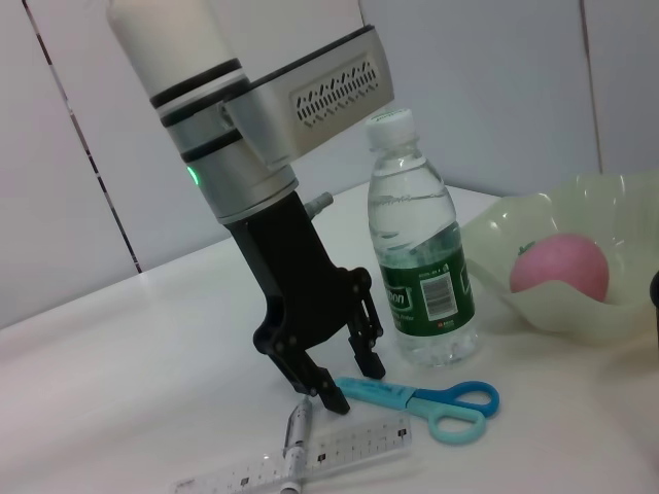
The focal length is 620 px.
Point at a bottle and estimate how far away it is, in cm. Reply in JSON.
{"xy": [421, 258], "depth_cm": 40.1}
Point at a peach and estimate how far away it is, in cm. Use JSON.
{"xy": [561, 270], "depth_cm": 42.1}
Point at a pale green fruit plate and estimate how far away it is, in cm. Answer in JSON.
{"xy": [577, 310], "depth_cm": 39.4}
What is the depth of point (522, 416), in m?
0.38
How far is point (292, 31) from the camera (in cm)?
83.5
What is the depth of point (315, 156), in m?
0.90
